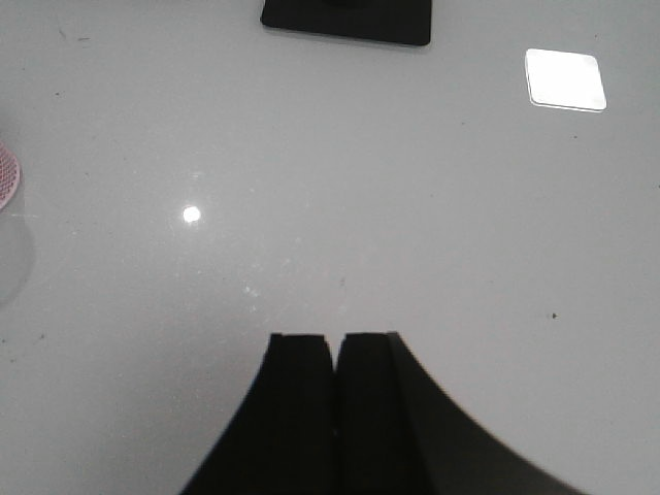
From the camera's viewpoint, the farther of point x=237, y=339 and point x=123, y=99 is point x=123, y=99.
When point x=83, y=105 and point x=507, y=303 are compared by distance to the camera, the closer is point x=507, y=303.
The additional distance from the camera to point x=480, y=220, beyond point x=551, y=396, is 0.064 m.
